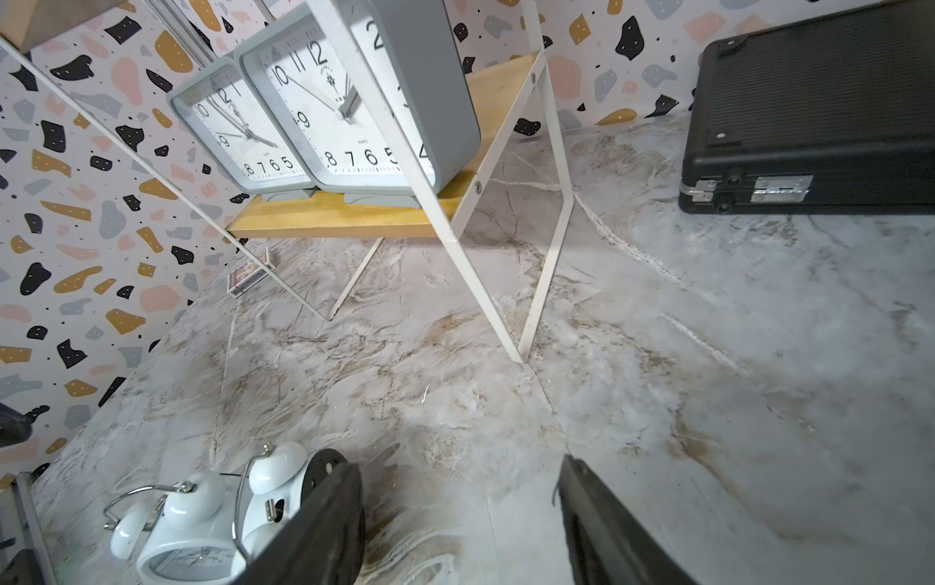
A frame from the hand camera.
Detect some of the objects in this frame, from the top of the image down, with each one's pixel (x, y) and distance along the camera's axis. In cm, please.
1. wooden shelf rack: [496, 91]; 26.8 cm
2. gray square clock: [217, 105]; 27.0 cm
3. white twin bell clock: [281, 111]; 22.9 cm
4. white twin bell clock: [205, 527]; 23.8 cm

